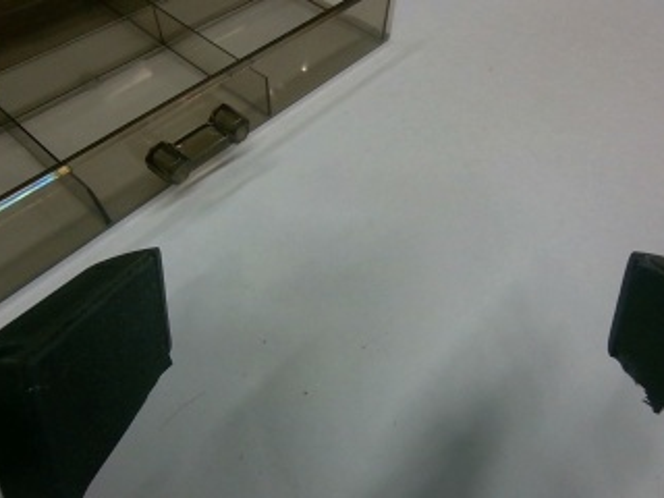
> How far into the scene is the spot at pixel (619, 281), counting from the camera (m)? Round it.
0.14 meters.
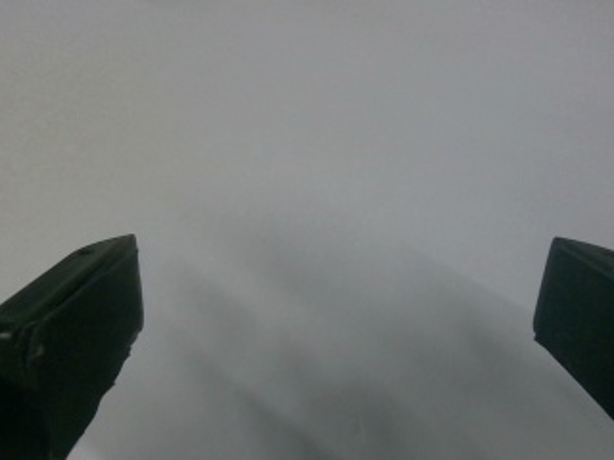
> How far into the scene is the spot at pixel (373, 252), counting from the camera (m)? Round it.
0.16 meters.
